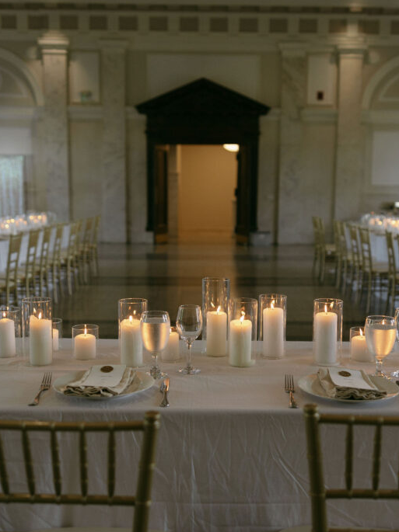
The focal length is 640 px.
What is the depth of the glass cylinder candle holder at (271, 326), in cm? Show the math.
Endpoints: (272, 293), (272, 358)
Actual size ≈ 23.7 cm
Size in pixels = 358 - 293 = 65 px
Distance = focal length · actual size / size in pixels = 640 · 23.7 / 65 = 233.4 cm
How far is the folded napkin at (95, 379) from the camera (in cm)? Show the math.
Endpoints: (65, 385), (131, 385)
Actual size ≈ 19.8 cm
Size in pixels = 131 - 65 = 66 px
Distance = focal length · actual size / size in pixels = 640 · 19.8 / 66 = 192.0 cm
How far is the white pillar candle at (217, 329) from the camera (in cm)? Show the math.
Endpoints: (218, 307), (218, 357)
Actual size ≈ 18.4 cm
Size in pixels = 357 - 307 = 50 px
Distance = focal length · actual size / size in pixels = 640 · 18.4 / 50 = 235.5 cm
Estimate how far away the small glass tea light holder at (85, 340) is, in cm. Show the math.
Endpoints: (85, 323), (85, 360)
Actual size ≈ 13.5 cm
Size in pixels = 360 - 323 = 37 px
Distance = focal length · actual size / size in pixels = 640 · 13.5 / 37 = 233.5 cm
